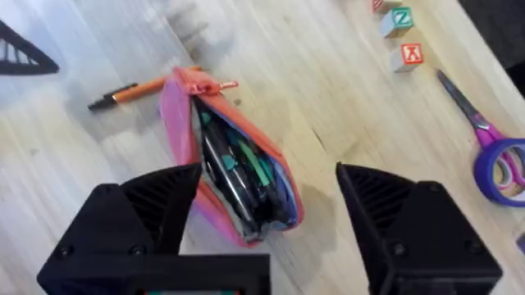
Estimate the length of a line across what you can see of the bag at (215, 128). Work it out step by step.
Physical size: about 20.9 cm
Endpoints: (188, 69), (265, 236)
Size in pixels = sqrt((265 - 188)^2 + (236 - 69)^2) = 184 px
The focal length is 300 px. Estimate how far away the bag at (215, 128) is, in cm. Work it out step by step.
Distance from the camera = focal length * physical size / size in pixels = 300 * 20.9 / 184 = 34.1 cm
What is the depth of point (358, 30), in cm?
44.2
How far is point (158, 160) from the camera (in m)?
0.38
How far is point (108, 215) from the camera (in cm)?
12.9
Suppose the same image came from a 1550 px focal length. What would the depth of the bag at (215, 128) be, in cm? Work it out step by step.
Distance from the camera = focal length * physical size / size in pixels = 1550 * 20.9 / 184 = 176.1 cm
